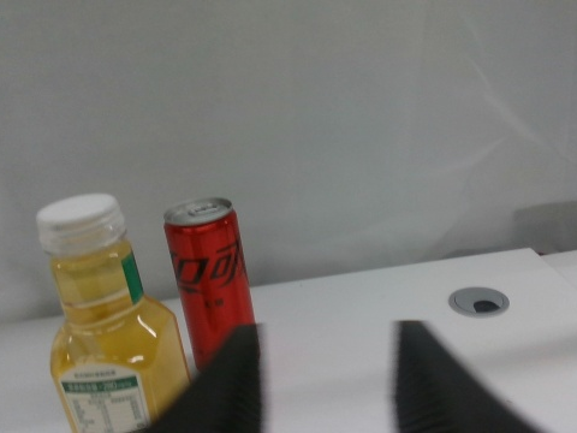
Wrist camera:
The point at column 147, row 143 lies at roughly 575 millimetres from the camera.
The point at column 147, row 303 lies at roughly 306 millimetres from the camera.
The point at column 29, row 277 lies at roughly 610 millimetres from the camera.
